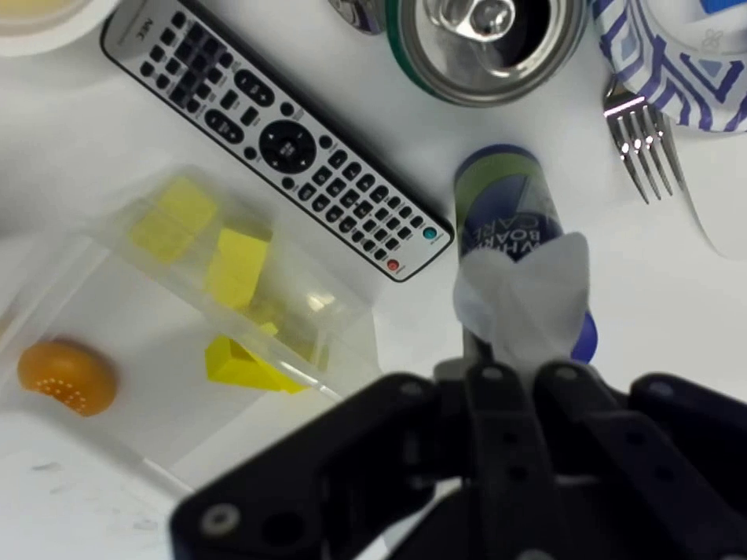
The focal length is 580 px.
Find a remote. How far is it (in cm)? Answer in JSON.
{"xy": [283, 141], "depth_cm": 29.6}
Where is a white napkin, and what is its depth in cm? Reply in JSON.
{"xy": [534, 302], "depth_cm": 15.6}
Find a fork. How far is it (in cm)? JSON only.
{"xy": [638, 137], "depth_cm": 29.8}
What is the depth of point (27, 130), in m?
0.327
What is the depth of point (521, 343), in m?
0.145
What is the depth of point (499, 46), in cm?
17.1
